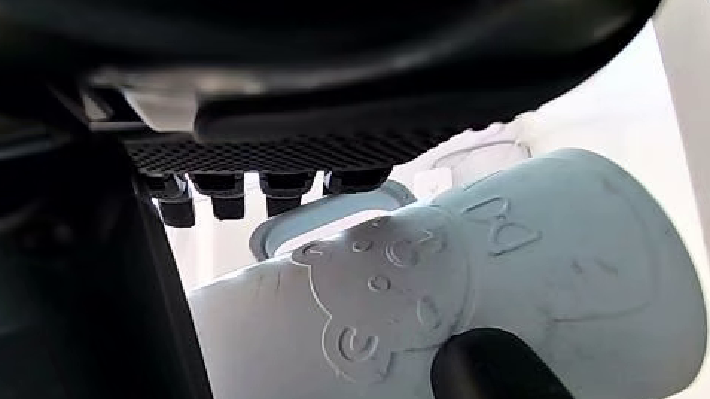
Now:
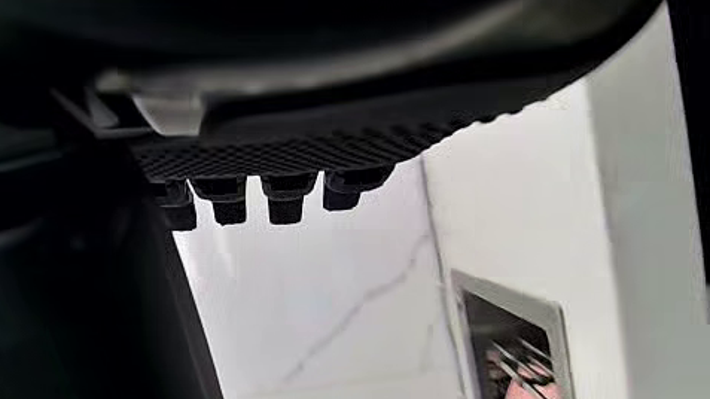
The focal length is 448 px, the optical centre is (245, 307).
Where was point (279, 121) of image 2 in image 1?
on the gripper
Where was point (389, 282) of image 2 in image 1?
out of view
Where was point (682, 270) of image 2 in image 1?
out of view
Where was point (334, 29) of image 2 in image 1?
on the gripper
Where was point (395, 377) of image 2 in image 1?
out of view
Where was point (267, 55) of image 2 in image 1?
on the gripper
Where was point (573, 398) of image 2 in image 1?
out of view
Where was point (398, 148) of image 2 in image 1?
on the gripper
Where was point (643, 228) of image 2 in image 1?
out of view
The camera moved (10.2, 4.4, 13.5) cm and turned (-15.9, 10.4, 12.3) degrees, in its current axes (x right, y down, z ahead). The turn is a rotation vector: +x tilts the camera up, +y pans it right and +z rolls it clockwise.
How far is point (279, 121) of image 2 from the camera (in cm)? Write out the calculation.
Same point in image 1: it moves with the camera, so can't triangulate
Depth by eye: about 5.9 cm
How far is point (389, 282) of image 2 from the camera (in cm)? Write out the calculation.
Same point in image 1: out of view, so can't triangulate
Depth by eye: about 79.9 cm
